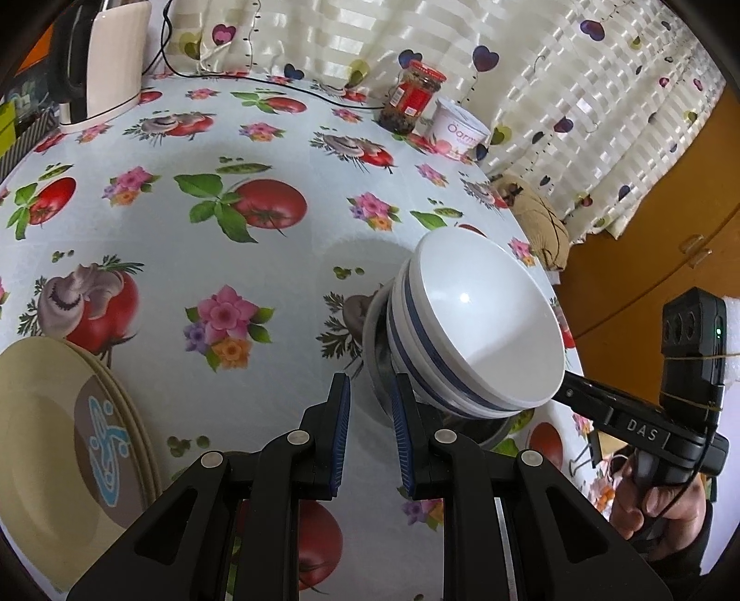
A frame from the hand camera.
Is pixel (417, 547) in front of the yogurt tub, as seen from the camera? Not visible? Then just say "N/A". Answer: yep
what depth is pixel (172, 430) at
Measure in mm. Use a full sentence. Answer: The photo places pixel (172, 430) at a depth of 118 millimetres.
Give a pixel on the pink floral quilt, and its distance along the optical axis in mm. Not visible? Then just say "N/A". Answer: N/A
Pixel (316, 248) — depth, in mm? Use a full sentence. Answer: Pixel (316, 248) lies at roughly 220 millimetres from the camera.
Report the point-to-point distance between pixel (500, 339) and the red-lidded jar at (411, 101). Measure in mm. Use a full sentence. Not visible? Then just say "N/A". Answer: A straight line from pixel (500, 339) to the red-lidded jar at (411, 101) would be 396 millimetres long.
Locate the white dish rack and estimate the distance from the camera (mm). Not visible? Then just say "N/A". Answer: N/A
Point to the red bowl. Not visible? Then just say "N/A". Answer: N/A
